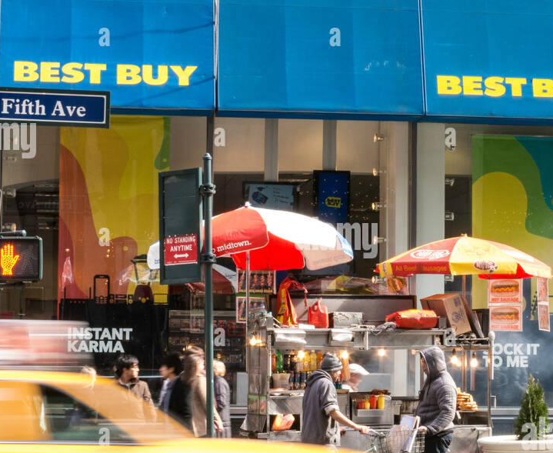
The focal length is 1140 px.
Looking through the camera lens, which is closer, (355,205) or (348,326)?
(348,326)

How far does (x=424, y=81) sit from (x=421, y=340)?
433 cm

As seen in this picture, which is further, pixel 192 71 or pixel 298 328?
pixel 192 71

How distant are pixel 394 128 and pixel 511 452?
6761 mm

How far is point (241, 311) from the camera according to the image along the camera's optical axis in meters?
14.5

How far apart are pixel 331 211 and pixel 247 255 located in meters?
3.88

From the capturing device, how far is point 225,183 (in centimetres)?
1668

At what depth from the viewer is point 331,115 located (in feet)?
52.7

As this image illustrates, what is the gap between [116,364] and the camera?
51.3 feet

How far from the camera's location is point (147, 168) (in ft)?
54.4

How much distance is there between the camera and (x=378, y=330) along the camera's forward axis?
13275 mm

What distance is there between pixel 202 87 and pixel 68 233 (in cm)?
282

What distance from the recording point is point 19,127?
1655cm

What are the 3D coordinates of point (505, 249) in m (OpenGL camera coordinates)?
(2.84, -0.28, -13.95)

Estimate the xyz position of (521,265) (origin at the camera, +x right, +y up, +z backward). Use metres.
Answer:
(2.94, -0.47, -13.49)

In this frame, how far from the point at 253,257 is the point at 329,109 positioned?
10.1 feet

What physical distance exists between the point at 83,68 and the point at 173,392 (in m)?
5.27

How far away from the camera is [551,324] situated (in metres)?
16.8

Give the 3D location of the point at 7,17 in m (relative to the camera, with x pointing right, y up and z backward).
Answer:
(-3.65, 2.83, -15.78)

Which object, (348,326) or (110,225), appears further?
(110,225)

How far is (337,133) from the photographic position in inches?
665
